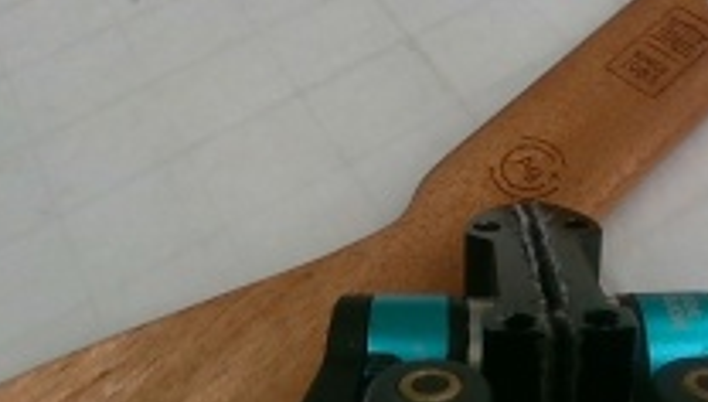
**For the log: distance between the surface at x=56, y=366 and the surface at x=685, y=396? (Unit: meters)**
0.079 meters.

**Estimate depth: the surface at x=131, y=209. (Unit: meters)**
0.133 meters.

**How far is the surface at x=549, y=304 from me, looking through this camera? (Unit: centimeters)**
7.5 centimeters.

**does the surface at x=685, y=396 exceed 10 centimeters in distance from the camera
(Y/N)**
N.

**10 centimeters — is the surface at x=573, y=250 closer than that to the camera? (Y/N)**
Y.

